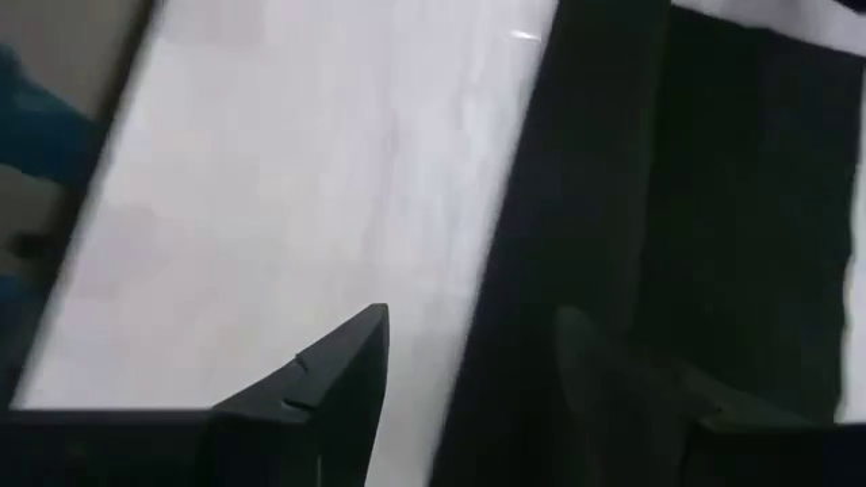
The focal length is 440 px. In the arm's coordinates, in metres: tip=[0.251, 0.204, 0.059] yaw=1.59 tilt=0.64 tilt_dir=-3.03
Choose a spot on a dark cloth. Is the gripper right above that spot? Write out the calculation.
Dark cloth: at (731, 203)
Spot straight below the gripper: (470, 340)
Offset right in the image ≈ 0.113 m
Offset up in the image ≈ 0.058 m
Image right, in the arm's axes = (cos(yaw), sin(yaw)) = (cos(1.59), sin(1.59)) = (-0.019, 1.000)
Image up, in the arm's axes = (-sin(yaw), cos(yaw)) = (-1.000, -0.019)
Move = offset right · image right + offset up · image up = 0.113 · (-0.019, 1.000) + 0.058 · (-1.000, -0.019) = (-0.060, 0.112) m
Goal = tip + move = (0.251, 0.204) + (-0.060, 0.112) = (0.191, 0.316) m
Length of the move = √((-0.060)² + 0.112²) = 0.127 m
Lined up (within 0.02 m)? 0.127 ≥ 0.02, so no
